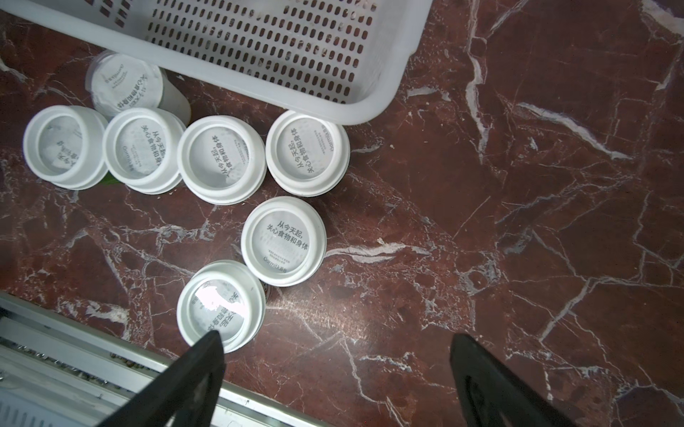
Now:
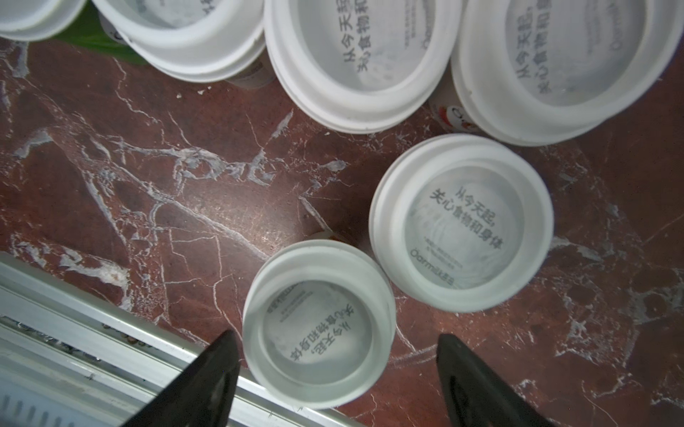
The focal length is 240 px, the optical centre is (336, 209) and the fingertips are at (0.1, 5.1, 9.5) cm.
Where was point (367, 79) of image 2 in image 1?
[228, 180]
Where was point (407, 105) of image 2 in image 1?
[245, 187]
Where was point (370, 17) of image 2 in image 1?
[227, 155]
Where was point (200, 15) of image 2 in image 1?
[155, 167]
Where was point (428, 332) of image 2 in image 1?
[328, 325]
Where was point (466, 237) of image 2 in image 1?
[288, 246]
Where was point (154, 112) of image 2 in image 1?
[145, 209]
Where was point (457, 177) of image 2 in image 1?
[276, 216]
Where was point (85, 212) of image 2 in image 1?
[103, 275]
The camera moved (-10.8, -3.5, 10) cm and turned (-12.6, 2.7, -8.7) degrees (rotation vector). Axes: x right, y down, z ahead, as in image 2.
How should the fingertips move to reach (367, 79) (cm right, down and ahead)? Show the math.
Same point in image 1: (228, 180)
Lens distortion: small
With the camera's turn undone = (228, 180) rotated by (12.6, -2.7, 8.7) degrees = (217, 104)
Disparity in x = 217 - 367 = -150 px
Pixels from centre = 217 - 336 = -119 px
Depth = (focal length * move right - pixels from centre * move ahead) / disparity = (240 * (-10.8) - (-119) * 10) / (-150) = (-2592 - (-1190)) / (-150) = -1402 / (-150) = 9.3 cm
Right of the camera: about 1.2 cm
Down from the camera: about -4.7 cm
Offset = (right, down, depth) - fingertips = (1.2, -4.7, 9.3) - (0.1, 5.1, 9.5) = (1.1, -9.8, -0.2) cm
Would closing now pinch that exact spot? no
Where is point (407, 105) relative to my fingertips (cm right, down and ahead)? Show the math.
Same point in image 1: (245, 187)
Lens distortion: small
With the camera's turn undone = (245, 187) rotated by (12.6, -2.7, 8.7) degrees = (235, 115)
Disparity in x = 235 - 407 = -172 px
Pixels from centre = 235 - 336 = -101 px
Depth = (focal length * move right - pixels from centre * move ahead) / disparity = (240 * (-10.8) - (-101) * 10) / (-172) = (-2592 - (-1010)) / (-172) = -1582 / (-172) = 9.2 cm
Right of the camera: about 2.7 cm
Down from the camera: about -3.7 cm
Offset = (right, down, depth) - fingertips = (2.7, -3.7, 9.2) - (0.1, 5.1, 9.5) = (2.6, -8.8, -0.3) cm
Would closing now pinch that exact spot? no
